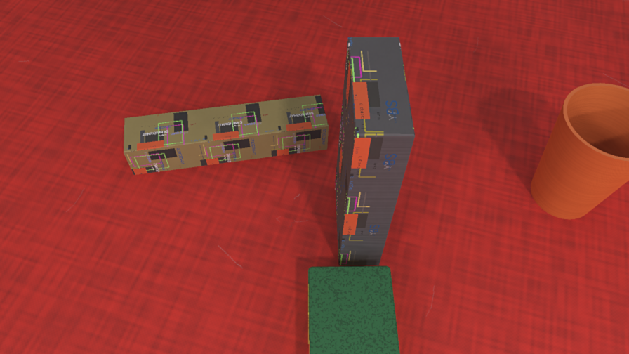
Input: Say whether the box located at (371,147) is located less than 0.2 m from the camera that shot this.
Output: Nope.
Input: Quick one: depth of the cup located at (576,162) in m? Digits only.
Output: 0.428
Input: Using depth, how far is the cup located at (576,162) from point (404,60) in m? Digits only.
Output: 0.257
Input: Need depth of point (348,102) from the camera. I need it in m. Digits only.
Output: 0.361
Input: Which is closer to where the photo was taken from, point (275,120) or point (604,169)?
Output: point (604,169)
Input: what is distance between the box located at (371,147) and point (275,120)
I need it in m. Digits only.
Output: 0.207
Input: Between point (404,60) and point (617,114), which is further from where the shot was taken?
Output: point (404,60)
